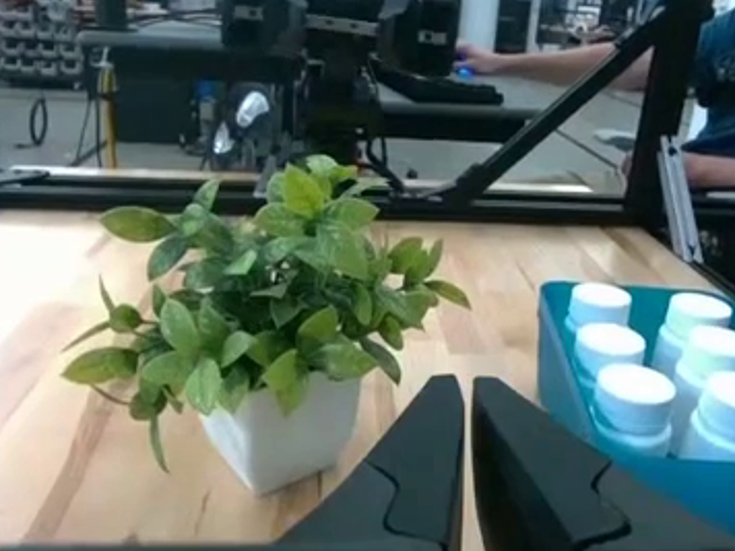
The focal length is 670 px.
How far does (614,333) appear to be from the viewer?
0.37m

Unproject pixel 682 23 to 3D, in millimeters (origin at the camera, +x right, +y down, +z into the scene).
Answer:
(338, -270, 698)

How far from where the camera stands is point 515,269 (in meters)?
0.65

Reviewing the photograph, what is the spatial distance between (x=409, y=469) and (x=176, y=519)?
32.0cm

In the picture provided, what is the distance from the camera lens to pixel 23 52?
4196 millimetres

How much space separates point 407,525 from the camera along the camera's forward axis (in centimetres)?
6.0

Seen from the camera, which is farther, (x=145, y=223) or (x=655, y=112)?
(x=655, y=112)

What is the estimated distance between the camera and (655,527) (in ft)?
0.19

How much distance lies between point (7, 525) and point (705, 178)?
2.823ft

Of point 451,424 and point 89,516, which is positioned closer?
point 451,424

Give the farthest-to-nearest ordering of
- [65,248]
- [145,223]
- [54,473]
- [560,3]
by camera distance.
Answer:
[560,3], [65,248], [54,473], [145,223]

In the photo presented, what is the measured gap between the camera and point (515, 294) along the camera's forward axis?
0.60m

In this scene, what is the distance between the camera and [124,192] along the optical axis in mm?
777

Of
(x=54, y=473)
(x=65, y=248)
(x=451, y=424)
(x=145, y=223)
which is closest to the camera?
(x=451, y=424)

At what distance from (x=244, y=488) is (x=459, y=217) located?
480 mm

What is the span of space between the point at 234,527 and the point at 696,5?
0.68m

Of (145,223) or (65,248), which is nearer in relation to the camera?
(145,223)

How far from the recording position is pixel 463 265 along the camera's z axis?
2.168ft

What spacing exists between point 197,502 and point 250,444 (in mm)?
55

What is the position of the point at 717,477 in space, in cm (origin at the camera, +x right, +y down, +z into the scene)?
(15.1, 8.7, 27.6)

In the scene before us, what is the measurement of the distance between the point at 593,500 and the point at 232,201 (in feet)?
2.41

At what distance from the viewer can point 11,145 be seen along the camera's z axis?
11.828ft

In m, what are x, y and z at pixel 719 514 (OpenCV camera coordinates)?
(0.156, 0.106, 0.284)
